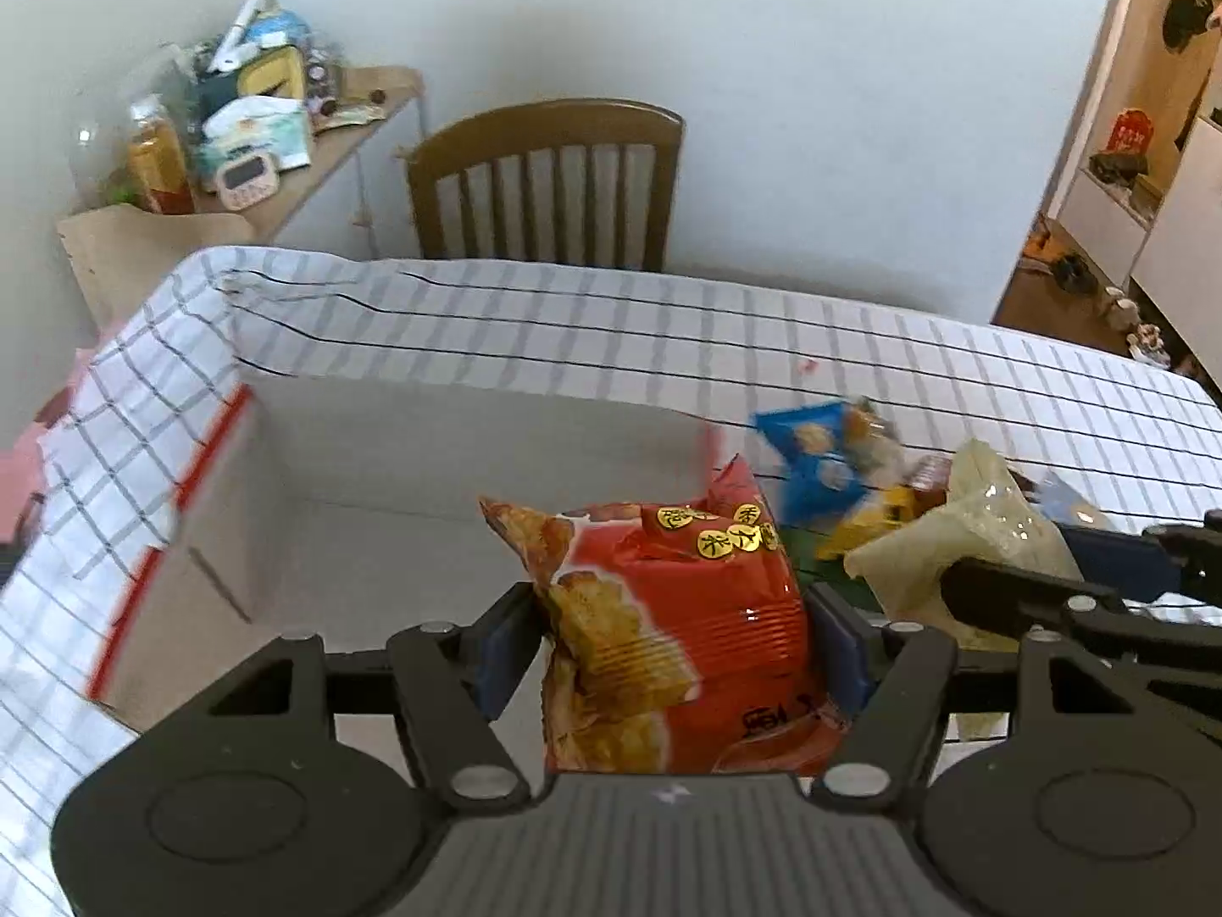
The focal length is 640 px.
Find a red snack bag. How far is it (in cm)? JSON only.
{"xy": [680, 661], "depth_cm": 11.6}
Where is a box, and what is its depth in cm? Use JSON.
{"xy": [327, 500], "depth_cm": 37.9}
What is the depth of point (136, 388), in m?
0.400
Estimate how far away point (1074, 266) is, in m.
2.247
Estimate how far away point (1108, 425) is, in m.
0.526
